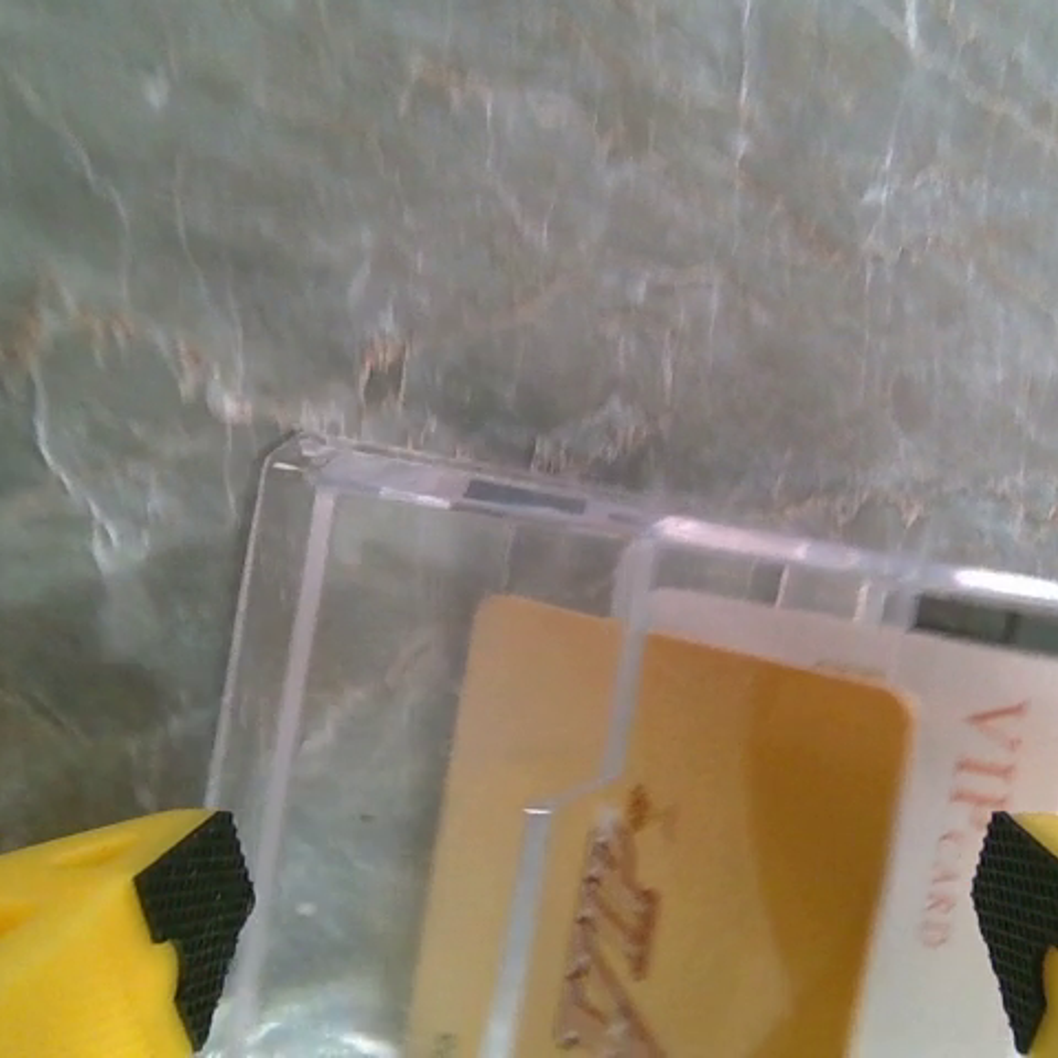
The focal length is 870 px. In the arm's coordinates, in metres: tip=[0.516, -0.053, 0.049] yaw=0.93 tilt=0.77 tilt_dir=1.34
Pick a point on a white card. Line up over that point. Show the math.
White card: at (984, 794)
Where the gripper would land: (473, 771)
Offset right in the image ≈ 0.045 m
Offset up in the image ≈ -0.002 m
Image right, in the arm's axes = (cos(yaw), sin(yaw)) = (cos(0.93), sin(0.93)) = (0.598, 0.802)
Image up, in the arm's axes = (-sin(yaw), cos(yaw)) = (-0.802, 0.598)
Move = offset right * image right + offset up * image up = 0.045 * (0.598, 0.802) + (-0.002) * (-0.802, 0.598) = (0.029, 0.035) m
Target = tip + move = (0.516, -0.053) + (0.029, 0.035) = (0.545, -0.018) m
Distance to move = sqrt(0.029^2 + 0.035^2) = 0.045 m
Lined up already (within 0.02 m)? 0.045 >= 0.02, so no
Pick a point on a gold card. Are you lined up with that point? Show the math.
Gold card: at (653, 882)
Where the gripper would land: (473, 771)
Offset right in the image ≈ 0.012 m
Offset up in the image ≈ -0.011 m
Image right, in the arm's axes = (cos(yaw), sin(yaw)) = (cos(0.93), sin(0.93)) = (0.598, 0.802)
Image up, in the arm's axes = (-sin(yaw), cos(yaw)) = (-0.802, 0.598)
Move = offset right * image right + offset up * image up = 0.012 * (0.598, 0.802) + (-0.011) * (-0.802, 0.598) = (0.016, 0.003) m
Target = tip + move = (0.516, -0.053) + (0.016, 0.003) = (0.532, -0.050) m
Distance to move = sqrt(0.016^2 + 0.003^2) = 0.016 m
Lined up (within 0.02 m)? 0.016 < 0.02, so yes
